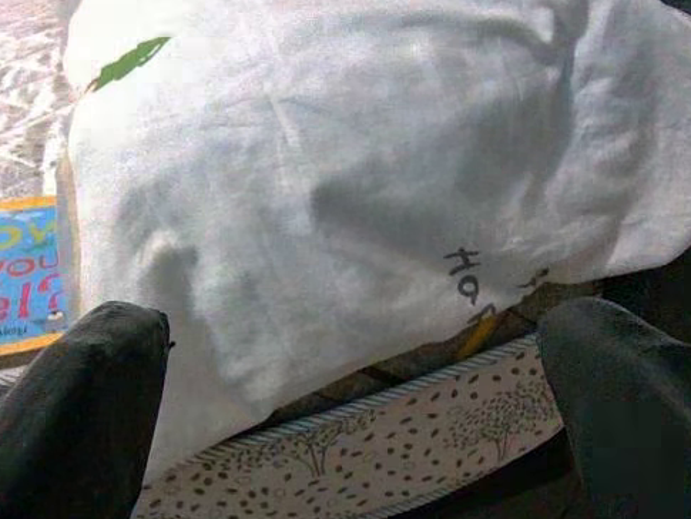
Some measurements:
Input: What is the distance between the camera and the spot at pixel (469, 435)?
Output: 41.0 centimeters
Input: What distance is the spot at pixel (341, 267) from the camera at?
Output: 27.4 centimeters
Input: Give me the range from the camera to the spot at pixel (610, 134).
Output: 29.5 centimeters
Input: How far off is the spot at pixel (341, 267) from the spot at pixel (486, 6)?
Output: 13.8 centimeters
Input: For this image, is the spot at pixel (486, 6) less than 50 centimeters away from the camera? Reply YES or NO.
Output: YES
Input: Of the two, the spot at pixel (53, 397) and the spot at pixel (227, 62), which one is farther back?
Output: The spot at pixel (227, 62)
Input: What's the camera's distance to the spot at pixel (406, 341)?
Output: 29.8 centimeters
